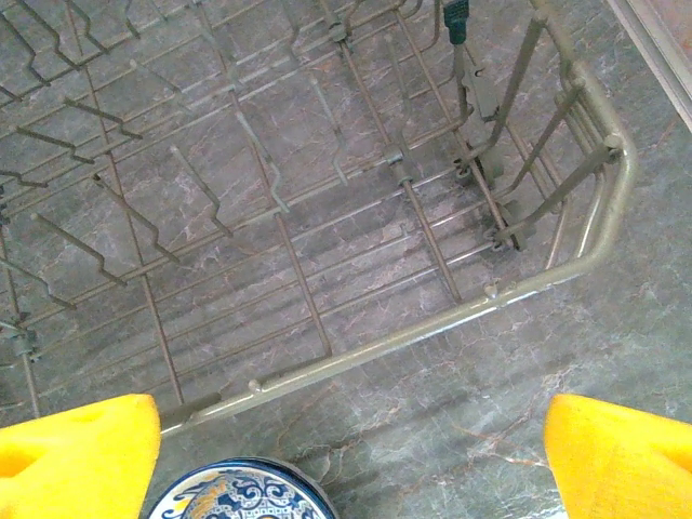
What's the camera depth reading for the spot at pixel (399, 138)?
The camera is separated from the spot at pixel (399, 138) by 312 millimeters.
What's the camera's distance to the spot at pixel (309, 303)?
The spot at pixel (309, 303) is at a depth of 312 millimeters.
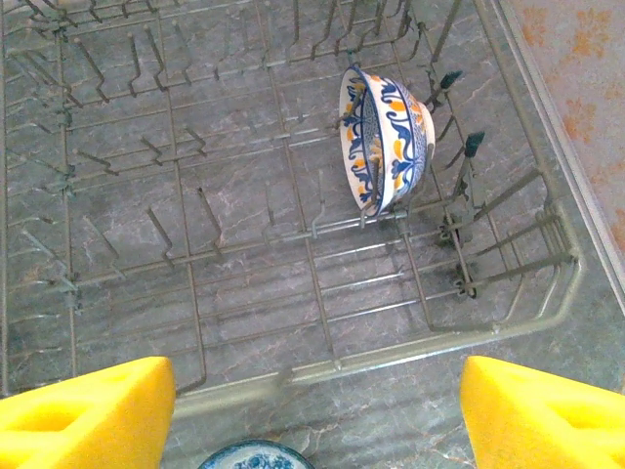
What's the camera depth reading for the spot at pixel (153, 224)?
The camera is separated from the spot at pixel (153, 224) by 391 millimeters.
What's the camera's distance to the spot at pixel (582, 301)?
The spot at pixel (582, 301) is at a depth of 362 millimeters.
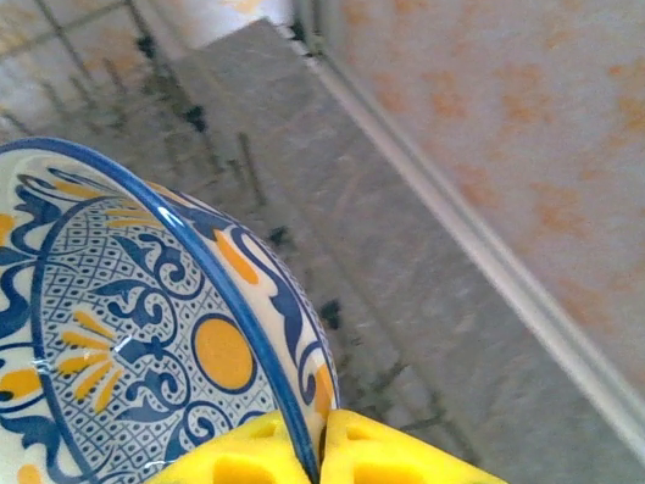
What's the camera depth reading for the spot at pixel (410, 238)?
The camera is separated from the spot at pixel (410, 238) by 407 millimeters.
What's the camera's distance to the spot at pixel (42, 477)?
The spot at pixel (42, 477) is at a depth of 135 millimeters.
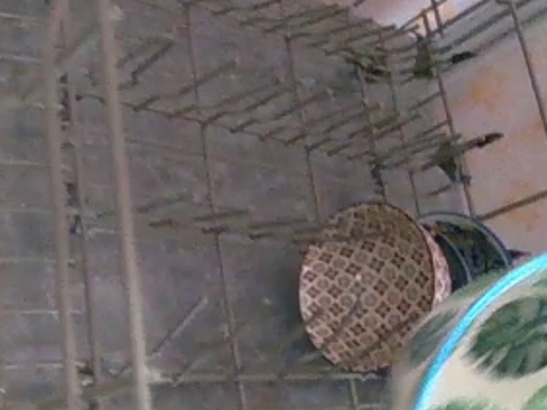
What's the camera depth reading for the spot at pixel (55, 316)?
The camera is separated from the spot at pixel (55, 316) by 453 millimeters.
What's the camera's distance to the spot at pixel (460, 43)?
The spot at pixel (460, 43) is at a depth of 911 millimeters.
